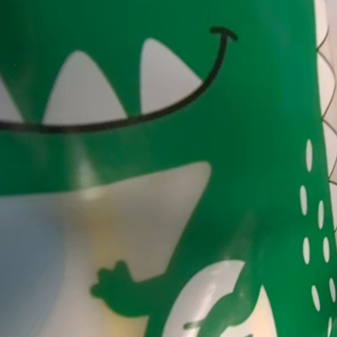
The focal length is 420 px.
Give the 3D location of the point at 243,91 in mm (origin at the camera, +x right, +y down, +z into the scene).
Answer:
(22, -21, 127)

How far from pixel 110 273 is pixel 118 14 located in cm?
5.6

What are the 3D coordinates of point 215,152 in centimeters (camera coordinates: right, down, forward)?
(1.4, -0.4, 12.2)

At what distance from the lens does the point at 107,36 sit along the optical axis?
0.106 meters

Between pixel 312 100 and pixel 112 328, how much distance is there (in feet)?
0.299

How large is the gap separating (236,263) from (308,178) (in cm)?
4.1

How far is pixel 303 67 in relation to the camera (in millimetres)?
141

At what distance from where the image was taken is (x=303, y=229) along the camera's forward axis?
0.475ft

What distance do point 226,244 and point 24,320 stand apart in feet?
0.167

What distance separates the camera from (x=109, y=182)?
109mm

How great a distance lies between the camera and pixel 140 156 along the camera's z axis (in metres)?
0.112

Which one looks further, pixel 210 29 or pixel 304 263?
pixel 304 263

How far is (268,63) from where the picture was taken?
13.1cm

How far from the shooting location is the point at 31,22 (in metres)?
0.098

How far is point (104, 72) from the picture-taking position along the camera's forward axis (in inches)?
4.20

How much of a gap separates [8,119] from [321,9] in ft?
0.345

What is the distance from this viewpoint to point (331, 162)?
0.500ft

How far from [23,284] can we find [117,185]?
0.026m

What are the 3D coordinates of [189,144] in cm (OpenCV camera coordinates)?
(0.6, -0.6, 11.8)
